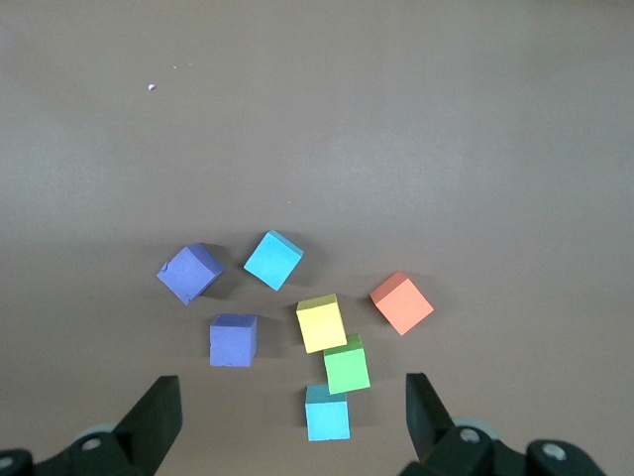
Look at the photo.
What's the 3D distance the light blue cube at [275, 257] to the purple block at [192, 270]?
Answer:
11.6 centimeters
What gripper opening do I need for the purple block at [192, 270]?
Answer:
7.3 centimeters
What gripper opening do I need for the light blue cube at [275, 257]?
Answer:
5.7 centimeters
